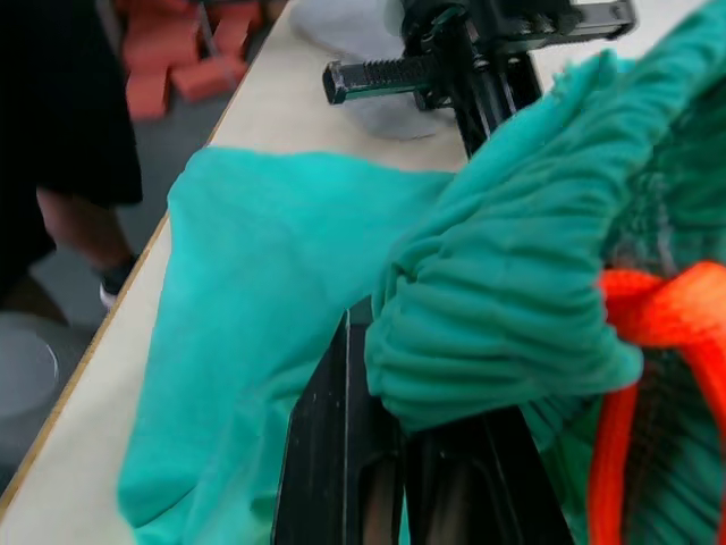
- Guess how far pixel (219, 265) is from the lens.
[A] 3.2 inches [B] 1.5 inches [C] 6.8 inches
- C
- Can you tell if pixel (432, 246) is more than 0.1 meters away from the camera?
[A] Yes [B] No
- B
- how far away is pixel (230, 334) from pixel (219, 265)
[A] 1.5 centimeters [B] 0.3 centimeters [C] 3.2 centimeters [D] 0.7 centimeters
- C
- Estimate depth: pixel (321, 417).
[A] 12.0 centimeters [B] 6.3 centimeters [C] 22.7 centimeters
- B
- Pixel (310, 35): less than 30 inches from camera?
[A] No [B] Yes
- B
